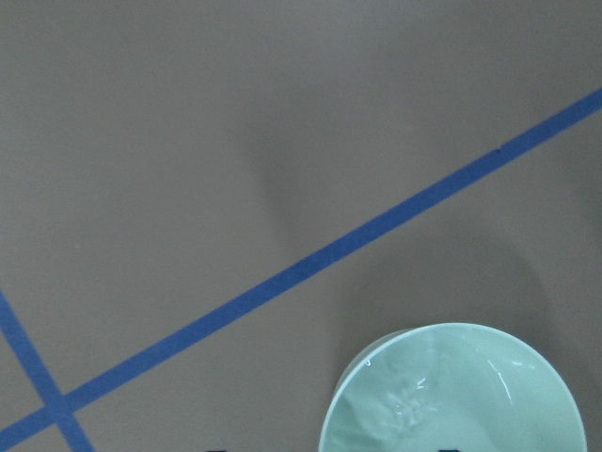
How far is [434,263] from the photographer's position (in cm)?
23.7

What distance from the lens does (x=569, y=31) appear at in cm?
24.1

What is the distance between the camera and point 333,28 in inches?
9.09

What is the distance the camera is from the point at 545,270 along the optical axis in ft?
0.793

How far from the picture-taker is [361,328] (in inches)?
9.24

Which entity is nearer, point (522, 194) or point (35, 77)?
point (35, 77)

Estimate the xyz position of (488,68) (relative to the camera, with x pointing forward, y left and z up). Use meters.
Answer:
(0.238, -0.102, 0.087)

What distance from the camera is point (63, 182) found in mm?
222

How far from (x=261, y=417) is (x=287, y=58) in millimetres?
190

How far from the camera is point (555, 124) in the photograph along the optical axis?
0.791ft

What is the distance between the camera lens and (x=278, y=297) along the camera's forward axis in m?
0.231

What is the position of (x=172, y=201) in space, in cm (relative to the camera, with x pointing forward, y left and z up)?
(22.6, 6.6, 1.4)

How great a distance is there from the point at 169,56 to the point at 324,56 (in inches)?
3.15

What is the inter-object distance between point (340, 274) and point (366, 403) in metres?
0.067

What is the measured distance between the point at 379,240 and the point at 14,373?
200 mm

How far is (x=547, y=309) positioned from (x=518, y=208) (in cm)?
5.9

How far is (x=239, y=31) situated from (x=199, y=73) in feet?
0.099

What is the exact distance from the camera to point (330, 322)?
233 mm

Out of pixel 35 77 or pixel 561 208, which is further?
pixel 561 208

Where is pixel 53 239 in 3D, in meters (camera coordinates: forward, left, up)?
(0.222, 0.126, -0.006)
